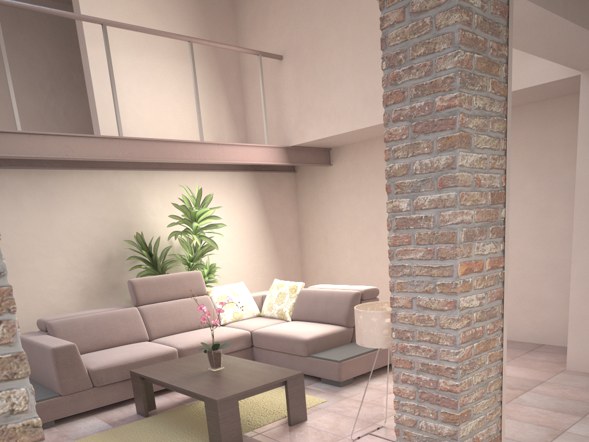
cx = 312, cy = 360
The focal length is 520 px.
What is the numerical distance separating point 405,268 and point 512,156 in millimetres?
3245

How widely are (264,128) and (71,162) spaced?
211 cm

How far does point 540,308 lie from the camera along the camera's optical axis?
16.8ft

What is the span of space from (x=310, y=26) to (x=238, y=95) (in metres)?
1.36

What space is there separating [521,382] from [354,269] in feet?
10.6

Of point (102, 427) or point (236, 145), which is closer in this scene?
point (102, 427)

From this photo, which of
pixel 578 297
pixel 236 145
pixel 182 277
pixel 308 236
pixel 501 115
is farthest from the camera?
pixel 308 236

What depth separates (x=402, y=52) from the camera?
228cm

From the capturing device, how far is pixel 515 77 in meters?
4.17

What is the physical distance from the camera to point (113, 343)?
4627 millimetres

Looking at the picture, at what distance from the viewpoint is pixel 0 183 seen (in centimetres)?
485

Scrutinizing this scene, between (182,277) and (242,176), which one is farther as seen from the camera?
(242,176)

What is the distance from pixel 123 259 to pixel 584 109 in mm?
4550

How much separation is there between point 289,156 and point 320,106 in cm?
72

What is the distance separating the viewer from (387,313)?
280 cm

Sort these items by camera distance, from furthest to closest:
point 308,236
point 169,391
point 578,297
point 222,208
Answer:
point 308,236
point 222,208
point 169,391
point 578,297

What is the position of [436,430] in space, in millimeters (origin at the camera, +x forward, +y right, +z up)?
(2605, 620, -351)

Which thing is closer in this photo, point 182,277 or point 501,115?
point 501,115

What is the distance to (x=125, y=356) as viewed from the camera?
4254 millimetres

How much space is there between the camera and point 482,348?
2549 millimetres

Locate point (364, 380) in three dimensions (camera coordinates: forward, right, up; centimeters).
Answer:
(446, 45, -17)

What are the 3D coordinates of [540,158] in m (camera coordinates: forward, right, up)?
(4.82, 2.11, 1.86)

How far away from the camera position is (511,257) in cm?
522
